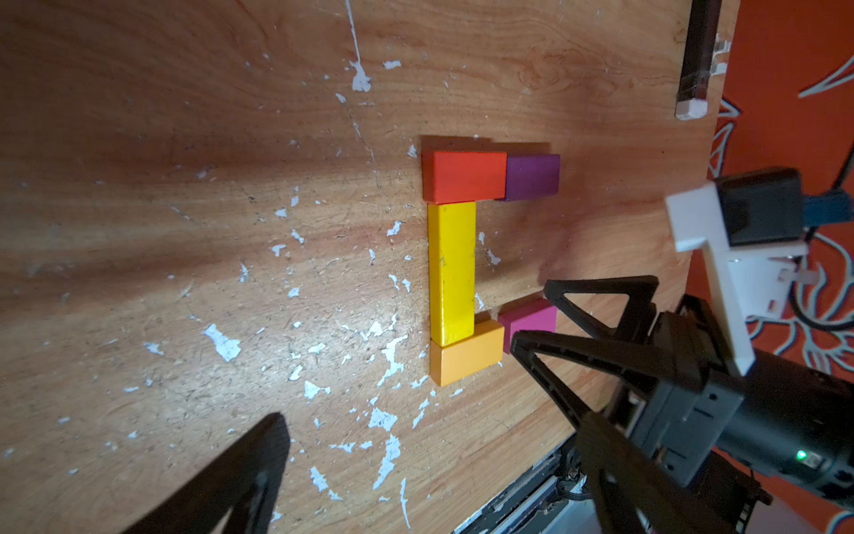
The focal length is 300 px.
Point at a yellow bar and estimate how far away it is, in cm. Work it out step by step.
Location: (449, 217)
Opposite edges: (451, 204), (451, 343)
Span in the image = 343 - 204 = 139 px
True span ~ 8.9 cm
Distance = focal length * true span / span in the image = 300 * 8.9 / 139 = 19.2 cm
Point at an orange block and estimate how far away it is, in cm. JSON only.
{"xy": [464, 176], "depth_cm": 18.5}
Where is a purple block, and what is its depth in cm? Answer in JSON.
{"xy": [532, 171], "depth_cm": 21.8}
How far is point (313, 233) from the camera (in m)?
0.156
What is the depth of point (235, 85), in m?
0.127
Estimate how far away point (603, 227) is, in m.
0.316
